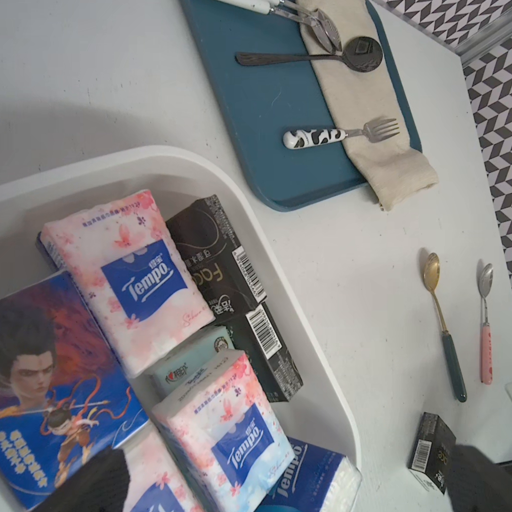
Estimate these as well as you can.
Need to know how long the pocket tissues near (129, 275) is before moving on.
0.07 meters
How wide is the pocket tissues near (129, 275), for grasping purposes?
0.05 meters
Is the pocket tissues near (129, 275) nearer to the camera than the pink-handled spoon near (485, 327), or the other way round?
the pocket tissues
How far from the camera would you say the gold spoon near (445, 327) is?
0.43 meters
